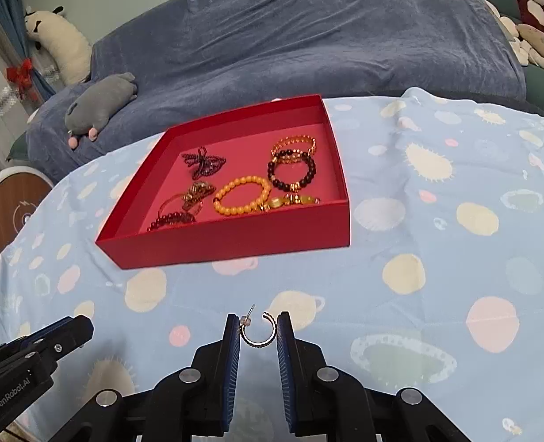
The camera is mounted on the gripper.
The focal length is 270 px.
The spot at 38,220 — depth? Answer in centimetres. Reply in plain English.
The spot at 38,220 appears at a camera distance of 46.1 cm.
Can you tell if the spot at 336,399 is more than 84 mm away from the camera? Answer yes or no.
no
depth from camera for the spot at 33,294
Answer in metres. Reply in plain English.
The spot at 33,294 sits 0.278 m from the camera.
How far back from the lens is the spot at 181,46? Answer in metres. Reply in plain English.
In camera coordinates, the spot at 181,46 has a depth of 1.135 m.
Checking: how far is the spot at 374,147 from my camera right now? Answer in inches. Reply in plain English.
The camera sees the spot at 374,147 at a depth of 12.4 in.
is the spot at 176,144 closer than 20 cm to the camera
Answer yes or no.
no
